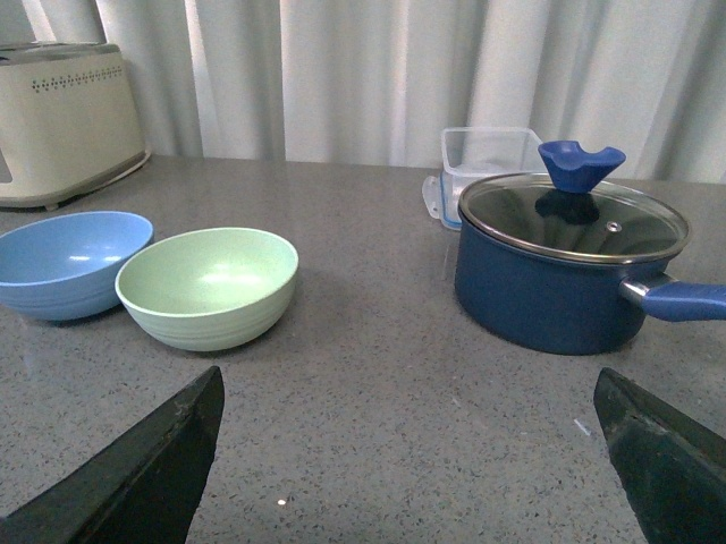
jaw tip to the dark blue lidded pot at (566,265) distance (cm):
24.5
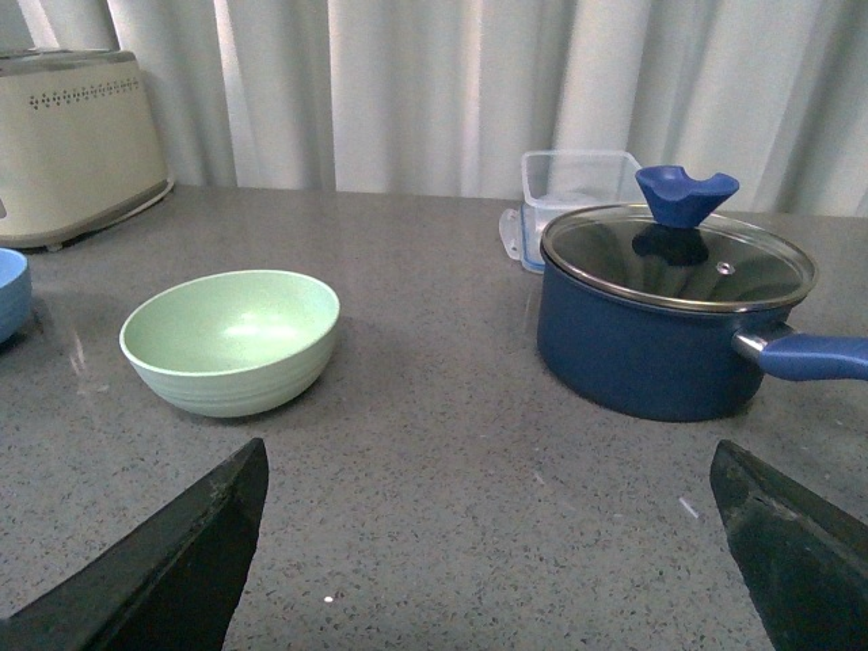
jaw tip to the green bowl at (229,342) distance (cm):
34.4
